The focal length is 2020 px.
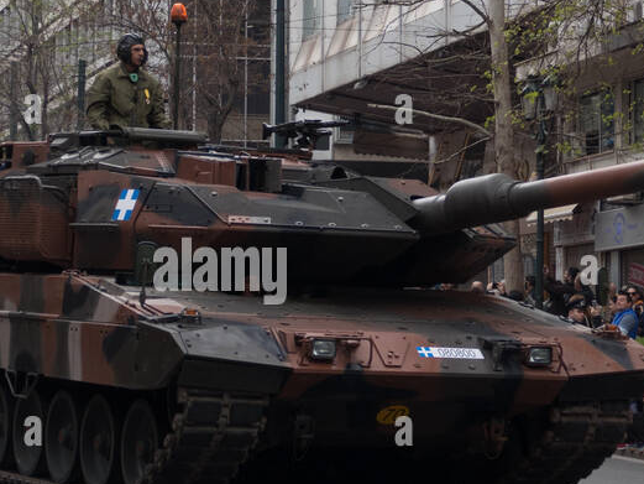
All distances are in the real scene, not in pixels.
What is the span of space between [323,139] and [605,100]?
1713 cm

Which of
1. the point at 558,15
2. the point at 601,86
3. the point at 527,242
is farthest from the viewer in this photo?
the point at 527,242

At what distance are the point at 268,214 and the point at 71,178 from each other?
184 cm

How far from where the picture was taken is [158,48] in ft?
155

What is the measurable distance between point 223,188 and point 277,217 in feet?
1.93

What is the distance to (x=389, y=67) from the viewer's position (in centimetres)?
3920

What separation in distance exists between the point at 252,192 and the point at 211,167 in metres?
0.36

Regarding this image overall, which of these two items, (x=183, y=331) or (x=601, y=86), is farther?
(x=601, y=86)

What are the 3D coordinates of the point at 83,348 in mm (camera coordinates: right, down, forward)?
(-1674, 745, 14133)

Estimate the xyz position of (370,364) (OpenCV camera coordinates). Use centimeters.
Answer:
(31, 79, 1310)

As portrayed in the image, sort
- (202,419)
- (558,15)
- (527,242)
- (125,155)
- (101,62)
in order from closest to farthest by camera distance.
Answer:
(202,419)
(125,155)
(558,15)
(527,242)
(101,62)

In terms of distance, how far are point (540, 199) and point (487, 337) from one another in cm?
125

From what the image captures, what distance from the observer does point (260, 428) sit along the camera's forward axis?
1294 cm

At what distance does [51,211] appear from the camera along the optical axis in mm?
15214

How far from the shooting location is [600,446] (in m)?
14.1

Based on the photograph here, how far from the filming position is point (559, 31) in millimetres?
25172

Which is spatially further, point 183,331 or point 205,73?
point 205,73

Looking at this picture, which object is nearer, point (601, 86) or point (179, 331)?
point (179, 331)

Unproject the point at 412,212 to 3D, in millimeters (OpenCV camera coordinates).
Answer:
(652, -214, 14754)

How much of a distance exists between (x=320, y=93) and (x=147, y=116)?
26905mm

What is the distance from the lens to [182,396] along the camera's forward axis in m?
12.8

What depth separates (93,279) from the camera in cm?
1448

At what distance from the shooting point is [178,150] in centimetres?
1587
